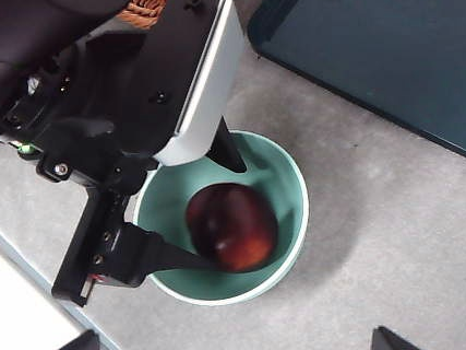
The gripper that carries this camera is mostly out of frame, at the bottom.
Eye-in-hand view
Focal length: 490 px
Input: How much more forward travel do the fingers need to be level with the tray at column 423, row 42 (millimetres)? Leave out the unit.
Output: 289
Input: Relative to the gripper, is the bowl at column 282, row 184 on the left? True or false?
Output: False.
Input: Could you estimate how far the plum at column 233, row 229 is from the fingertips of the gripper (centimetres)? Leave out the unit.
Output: 17.9
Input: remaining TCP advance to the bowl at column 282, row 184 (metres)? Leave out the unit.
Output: 0.222
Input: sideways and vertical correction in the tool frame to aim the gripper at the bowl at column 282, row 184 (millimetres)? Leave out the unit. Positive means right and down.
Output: 32, 24
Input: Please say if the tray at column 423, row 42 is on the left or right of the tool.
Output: right
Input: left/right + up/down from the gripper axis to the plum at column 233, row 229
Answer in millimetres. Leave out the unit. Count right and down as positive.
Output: -2, 38
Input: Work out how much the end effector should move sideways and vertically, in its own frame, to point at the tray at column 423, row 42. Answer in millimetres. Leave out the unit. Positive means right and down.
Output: 140, -66
